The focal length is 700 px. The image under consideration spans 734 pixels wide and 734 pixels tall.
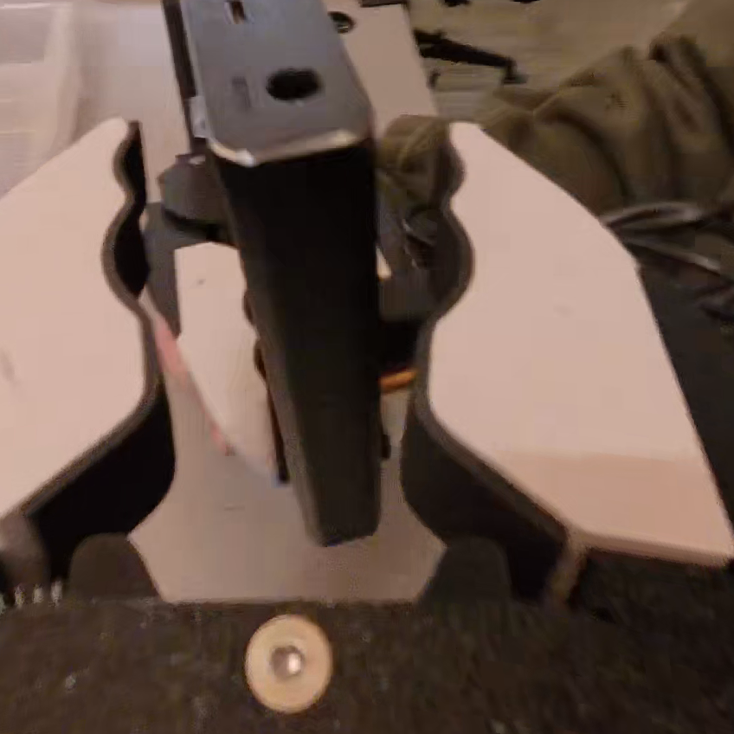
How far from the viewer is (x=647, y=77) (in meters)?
0.405

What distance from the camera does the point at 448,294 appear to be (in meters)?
0.100

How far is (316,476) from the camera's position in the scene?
0.598 feet

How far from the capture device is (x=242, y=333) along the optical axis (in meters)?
0.223

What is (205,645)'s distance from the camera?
56 mm

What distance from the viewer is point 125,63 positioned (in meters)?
0.491

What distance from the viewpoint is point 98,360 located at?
7.6 centimetres
